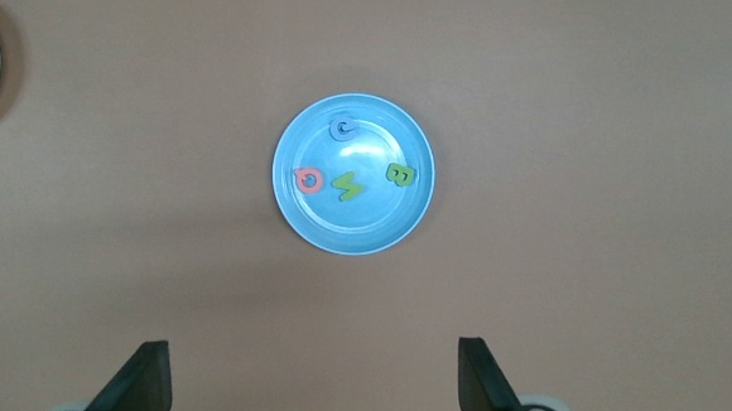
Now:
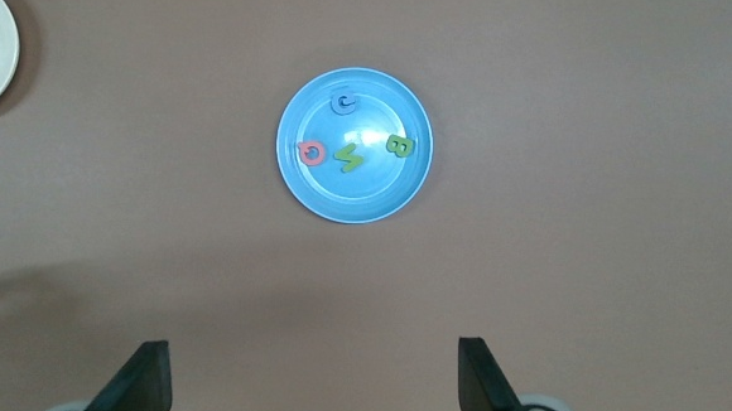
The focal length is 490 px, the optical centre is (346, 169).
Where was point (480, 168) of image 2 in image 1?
[481, 198]
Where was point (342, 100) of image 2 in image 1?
[341, 126]
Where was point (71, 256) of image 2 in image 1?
[56, 282]
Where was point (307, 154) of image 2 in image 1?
[304, 181]
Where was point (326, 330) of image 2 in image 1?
[320, 362]
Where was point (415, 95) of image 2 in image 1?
[417, 121]
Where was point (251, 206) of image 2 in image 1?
[245, 233]
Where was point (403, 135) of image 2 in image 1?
[403, 164]
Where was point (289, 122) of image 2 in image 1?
[286, 148]
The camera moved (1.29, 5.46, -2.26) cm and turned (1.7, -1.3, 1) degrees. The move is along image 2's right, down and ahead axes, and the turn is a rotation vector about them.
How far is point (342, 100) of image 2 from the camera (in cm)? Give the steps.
Same point in image 1: (341, 126)
Lens distortion: small
Corrected for the turn = (341, 126) rotated by (-1.7, 1.3, -1) degrees = (351, 141)
Disparity in y = 141 - 100 = 41 px
Pixels from centre = 141 - 169 = -28 px
Depth = (focal length × move down - pixels from centre × move ahead) / disparity = (490 × 5.46 - (-28) × (-2.26)) / 41 = (2675.4 - 63.28) / 41 = 2612.12 / 41 = 63.7 cm
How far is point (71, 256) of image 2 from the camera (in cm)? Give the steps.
Same point in image 1: (56, 282)
Lens distortion: small
Corrected for the turn = (56, 282) rotated by (-1.7, 1.3, -1) degrees = (71, 301)
Disparity in y = 301 - 256 = 45 px
Pixels from centre = 301 - 169 = 132 px
Depth = (focal length × move down - pixels from centre × move ahead) / disparity = (490 × 5.46 - 132 × (-2.26)) / 45 = (2675.4 - (-298.32)) / 45 = 2973.72 / 45 = 66.1 cm
